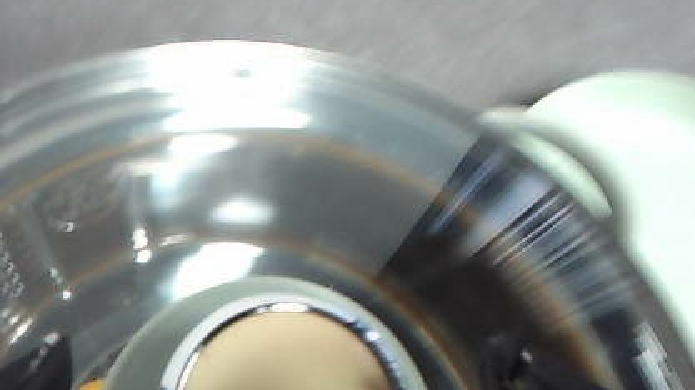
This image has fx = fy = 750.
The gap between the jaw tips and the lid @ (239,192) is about 126 mm.
